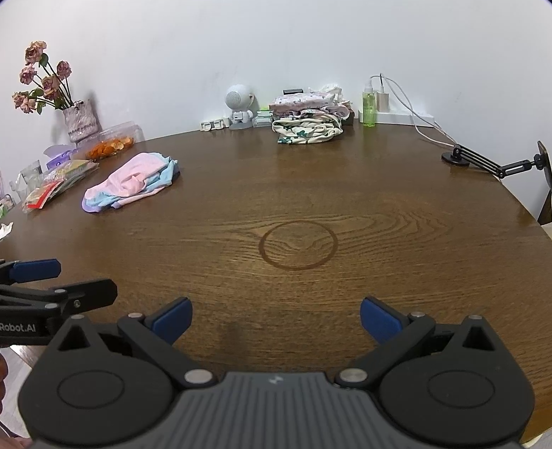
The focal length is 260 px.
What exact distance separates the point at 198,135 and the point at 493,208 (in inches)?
29.31

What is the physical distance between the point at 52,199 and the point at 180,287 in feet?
2.068

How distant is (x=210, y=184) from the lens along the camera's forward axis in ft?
1.362

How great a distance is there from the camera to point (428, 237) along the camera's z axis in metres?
0.246

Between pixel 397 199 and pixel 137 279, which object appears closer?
pixel 137 279

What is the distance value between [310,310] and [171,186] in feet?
1.124

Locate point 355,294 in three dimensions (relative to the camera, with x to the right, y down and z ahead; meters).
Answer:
(0.064, 0.056, 0.201)

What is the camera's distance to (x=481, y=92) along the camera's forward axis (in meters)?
0.542

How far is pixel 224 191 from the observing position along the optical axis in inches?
15.17

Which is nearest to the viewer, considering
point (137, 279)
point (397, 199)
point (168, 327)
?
point (168, 327)

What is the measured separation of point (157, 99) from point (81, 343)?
3.056 ft

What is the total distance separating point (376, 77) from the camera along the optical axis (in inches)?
24.58

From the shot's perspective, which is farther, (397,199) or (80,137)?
(80,137)

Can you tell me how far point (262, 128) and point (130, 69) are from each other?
1.865 feet

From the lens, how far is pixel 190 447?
3.2cm

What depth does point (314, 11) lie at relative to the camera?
554 millimetres

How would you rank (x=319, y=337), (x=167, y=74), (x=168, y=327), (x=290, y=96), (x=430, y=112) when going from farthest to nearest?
(x=167, y=74) > (x=430, y=112) > (x=290, y=96) > (x=319, y=337) > (x=168, y=327)

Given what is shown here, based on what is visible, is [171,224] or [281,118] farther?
[281,118]

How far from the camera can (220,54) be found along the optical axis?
2.207 feet

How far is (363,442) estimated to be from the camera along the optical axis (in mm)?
33

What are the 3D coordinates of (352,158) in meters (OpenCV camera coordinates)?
(0.134, -0.115, 0.438)

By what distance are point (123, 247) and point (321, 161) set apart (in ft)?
1.103

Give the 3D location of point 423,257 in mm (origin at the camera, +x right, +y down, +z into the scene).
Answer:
(141, 31, 223)
